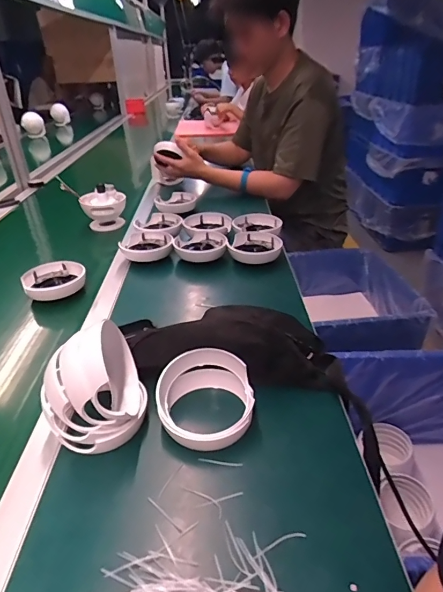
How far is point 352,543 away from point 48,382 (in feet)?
1.139

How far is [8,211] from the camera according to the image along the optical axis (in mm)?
1280

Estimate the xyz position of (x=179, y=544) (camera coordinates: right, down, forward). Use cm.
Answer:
(-3.9, 23.2, 38.0)

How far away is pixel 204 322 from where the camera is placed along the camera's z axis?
53.1cm

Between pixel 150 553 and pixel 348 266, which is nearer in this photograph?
pixel 150 553

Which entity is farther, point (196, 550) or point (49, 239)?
point (49, 239)

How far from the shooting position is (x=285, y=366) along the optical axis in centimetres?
54.1

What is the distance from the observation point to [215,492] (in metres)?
0.423

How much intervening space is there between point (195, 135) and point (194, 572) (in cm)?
266.3

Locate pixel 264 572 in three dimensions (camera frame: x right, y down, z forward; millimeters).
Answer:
(37, 241, 356)

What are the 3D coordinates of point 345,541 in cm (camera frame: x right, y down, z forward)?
(11.6, 23.0, 38.2)

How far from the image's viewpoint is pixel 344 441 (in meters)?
0.485

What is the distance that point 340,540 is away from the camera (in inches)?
15.09

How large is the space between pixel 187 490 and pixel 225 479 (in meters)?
0.041

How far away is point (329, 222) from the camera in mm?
1422

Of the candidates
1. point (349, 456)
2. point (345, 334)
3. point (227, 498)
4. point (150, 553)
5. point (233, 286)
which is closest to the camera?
point (150, 553)

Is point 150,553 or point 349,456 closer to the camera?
point 150,553

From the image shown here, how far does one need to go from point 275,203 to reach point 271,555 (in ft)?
3.691

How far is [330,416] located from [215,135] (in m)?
2.353

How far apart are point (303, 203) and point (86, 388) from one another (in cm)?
106.2

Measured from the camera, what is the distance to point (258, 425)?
0.501 meters

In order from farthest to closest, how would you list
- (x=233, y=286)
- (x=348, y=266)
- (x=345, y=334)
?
1. (x=348, y=266)
2. (x=345, y=334)
3. (x=233, y=286)

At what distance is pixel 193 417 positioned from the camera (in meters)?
0.540
